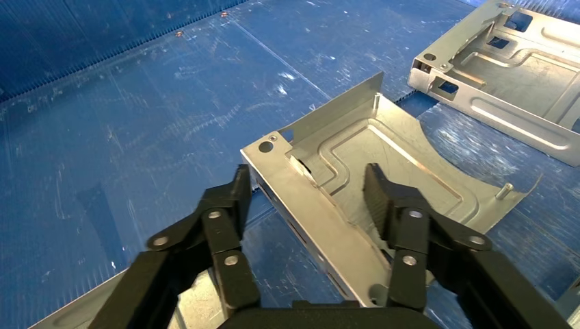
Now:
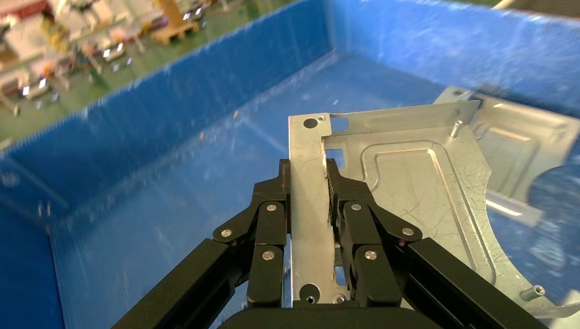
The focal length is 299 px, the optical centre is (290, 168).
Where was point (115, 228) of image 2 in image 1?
[57, 122]
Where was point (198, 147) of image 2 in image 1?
[173, 44]
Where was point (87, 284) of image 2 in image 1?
[12, 180]
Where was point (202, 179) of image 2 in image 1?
[172, 78]
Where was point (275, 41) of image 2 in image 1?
out of view
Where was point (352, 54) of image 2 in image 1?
out of view
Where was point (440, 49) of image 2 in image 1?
out of view
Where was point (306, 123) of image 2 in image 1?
moved
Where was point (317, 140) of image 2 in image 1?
moved
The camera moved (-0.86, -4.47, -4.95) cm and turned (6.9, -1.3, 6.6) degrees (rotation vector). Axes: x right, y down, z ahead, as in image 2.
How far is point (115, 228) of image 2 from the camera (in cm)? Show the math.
Match in image 1: (57, 122)
Lens distortion: small
With the camera's turn undone = (57, 122) rotated by (-6.9, 1.3, -6.6) degrees = (67, 185)
Disparity in x = 67 - 115 = -48 px
Pixels from centre = 67 - 290 = -223 px
Depth = (focal length · move right - pixels from centre · move ahead) / disparity = (299 · (-0.86) - (-223) · (-4.95)) / (-48) = (-257.14 - 1103.85) / (-48) = -1360.99 / (-48) = 28.4 cm
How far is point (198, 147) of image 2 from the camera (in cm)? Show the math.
Match in image 1: (173, 44)
Lens distortion: small
With the camera's turn undone = (173, 44) rotated by (-6.9, 1.3, -6.6) degrees = (174, 98)
Disparity in y = 98 - 147 = -49 px
Pixels from centre = 98 - 168 = -70 px
Depth = (focal length · move down - pixels from centre · move ahead) / disparity = (299 · (-4.47) - (-70) · (-4.95)) / (-49) = (-1336.53 - 346.5) / (-49) = -1683.03 / (-49) = 34.3 cm
